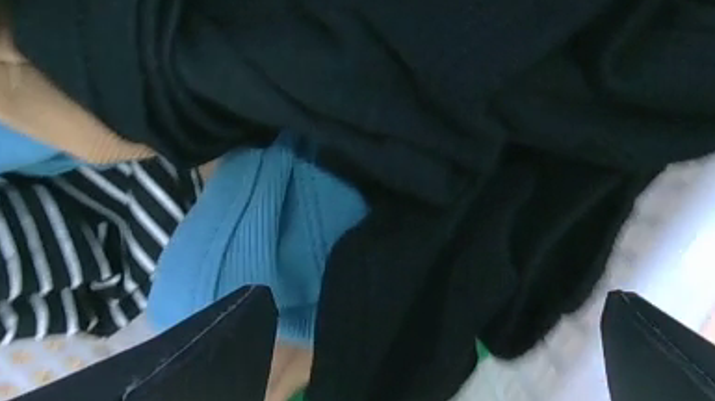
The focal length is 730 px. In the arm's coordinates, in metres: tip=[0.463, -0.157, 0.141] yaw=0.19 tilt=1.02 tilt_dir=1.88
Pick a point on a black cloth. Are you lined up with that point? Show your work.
Black cloth: at (500, 64)
Spot straight below the gripper: (450, 311)
Offset right in the picture ≈ 0.016 m
Offset up in the picture ≈ 0.042 m
Picture right, in the arm's axes = (cos(yaw), sin(yaw)) = (cos(0.19), sin(0.19)) = (0.982, 0.189)
Picture up, in the arm's axes = (-sin(yaw), cos(yaw)) = (-0.189, 0.982)
Move = offset right × picture right + offset up × picture up = 0.016 × (0.982, 0.189) + 0.042 × (-0.189, 0.982) = (0.008, 0.044) m
Target = tip + move = (0.463, -0.157) + (0.008, 0.044) = (0.471, -0.113) m
Length of the move = √(0.008² + 0.044²) = 0.045 m
Lined up (within 0.02 m)? 0.045 ≥ 0.02, so no
